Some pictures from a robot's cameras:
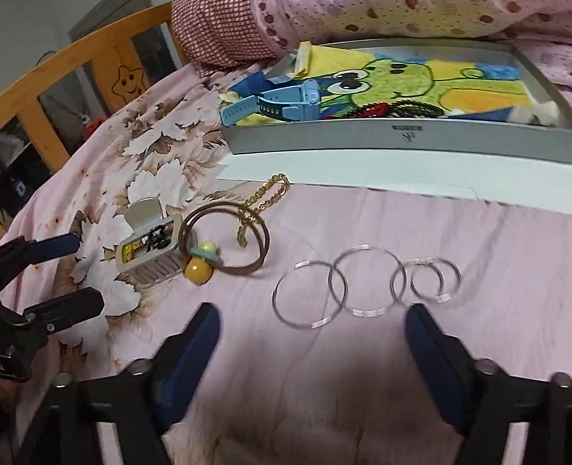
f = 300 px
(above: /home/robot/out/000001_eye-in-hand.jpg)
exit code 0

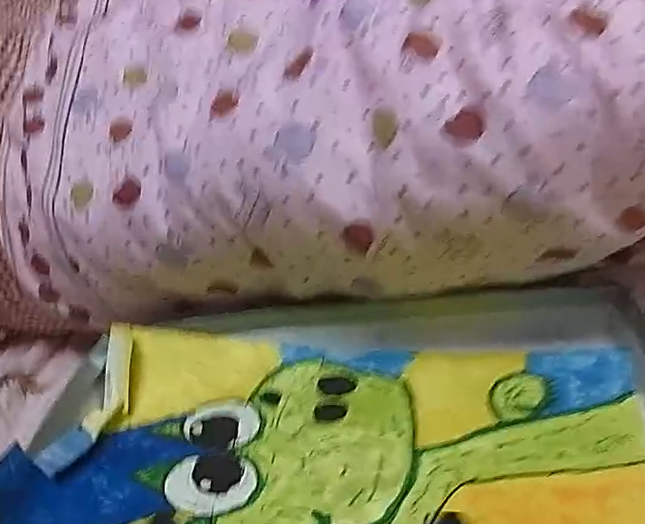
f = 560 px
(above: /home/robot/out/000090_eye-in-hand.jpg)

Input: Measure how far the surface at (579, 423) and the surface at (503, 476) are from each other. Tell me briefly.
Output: About 5.4 cm.
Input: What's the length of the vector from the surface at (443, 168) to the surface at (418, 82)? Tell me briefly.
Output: ~4.3 cm
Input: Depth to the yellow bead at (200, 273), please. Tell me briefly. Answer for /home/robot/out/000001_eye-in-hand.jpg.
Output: I'd estimate 18.9 cm.
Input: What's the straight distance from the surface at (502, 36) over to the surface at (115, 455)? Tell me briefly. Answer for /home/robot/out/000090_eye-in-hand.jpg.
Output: 31.3 cm or so.
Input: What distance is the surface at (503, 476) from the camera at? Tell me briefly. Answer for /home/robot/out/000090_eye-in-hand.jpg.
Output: 24.2 cm from the camera.
